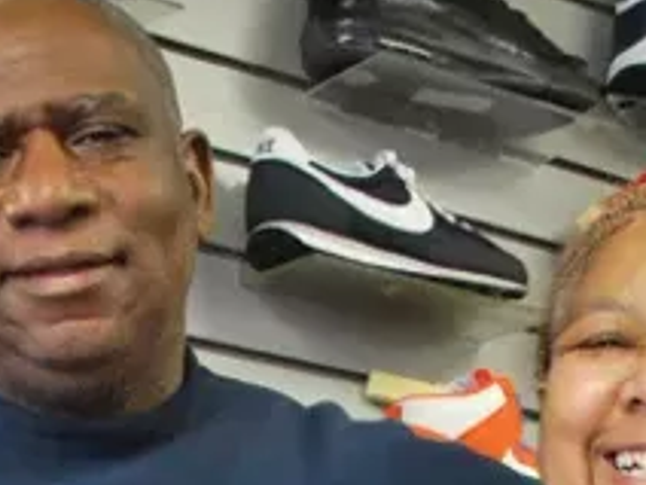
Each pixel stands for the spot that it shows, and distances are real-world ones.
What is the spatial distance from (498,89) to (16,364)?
1.05 metres

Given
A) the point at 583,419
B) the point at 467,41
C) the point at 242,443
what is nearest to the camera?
the point at 583,419

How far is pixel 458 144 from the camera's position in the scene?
251 centimetres

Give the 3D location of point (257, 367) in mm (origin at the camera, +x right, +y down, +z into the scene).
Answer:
(-70, 133, 2262)

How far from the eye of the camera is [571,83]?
2.42 metres

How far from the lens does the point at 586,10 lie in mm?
2640

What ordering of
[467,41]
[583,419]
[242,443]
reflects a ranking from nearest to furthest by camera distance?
[583,419]
[242,443]
[467,41]

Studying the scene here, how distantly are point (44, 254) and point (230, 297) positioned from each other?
85 cm

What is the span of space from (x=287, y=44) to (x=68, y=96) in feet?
3.07

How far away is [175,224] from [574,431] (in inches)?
13.6

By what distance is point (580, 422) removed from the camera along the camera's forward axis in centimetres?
126

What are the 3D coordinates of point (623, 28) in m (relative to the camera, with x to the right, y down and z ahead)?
(0.37, -0.26, 2.58)

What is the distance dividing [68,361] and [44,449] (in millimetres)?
66

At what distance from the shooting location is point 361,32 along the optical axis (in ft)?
7.35

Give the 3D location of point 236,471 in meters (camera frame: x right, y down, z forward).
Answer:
(-0.06, 0.16, 1.45)

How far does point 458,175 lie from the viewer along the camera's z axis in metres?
2.51

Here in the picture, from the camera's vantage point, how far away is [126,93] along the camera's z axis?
4.77 feet

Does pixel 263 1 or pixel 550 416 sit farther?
pixel 263 1

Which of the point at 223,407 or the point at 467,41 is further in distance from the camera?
the point at 467,41

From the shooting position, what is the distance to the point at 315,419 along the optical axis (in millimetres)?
1529

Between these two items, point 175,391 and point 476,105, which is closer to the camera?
point 175,391

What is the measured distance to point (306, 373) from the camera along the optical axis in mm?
2300

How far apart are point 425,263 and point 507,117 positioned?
268mm
